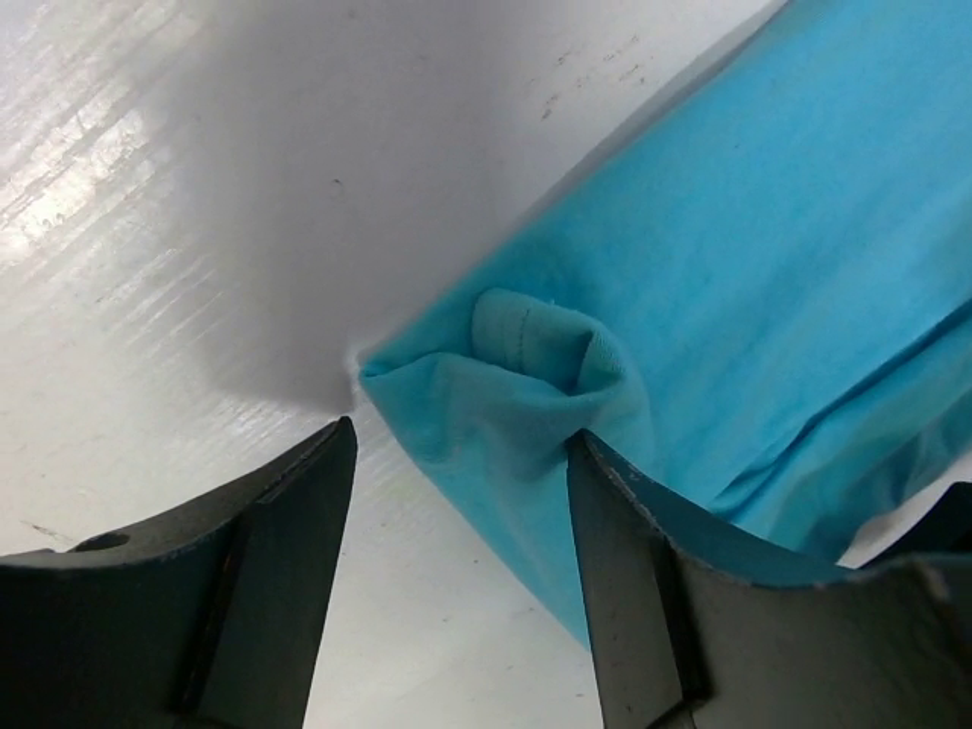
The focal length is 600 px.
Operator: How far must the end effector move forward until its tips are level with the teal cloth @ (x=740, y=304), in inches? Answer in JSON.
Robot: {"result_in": 1.7}
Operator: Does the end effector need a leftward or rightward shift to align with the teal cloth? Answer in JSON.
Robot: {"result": "right"}
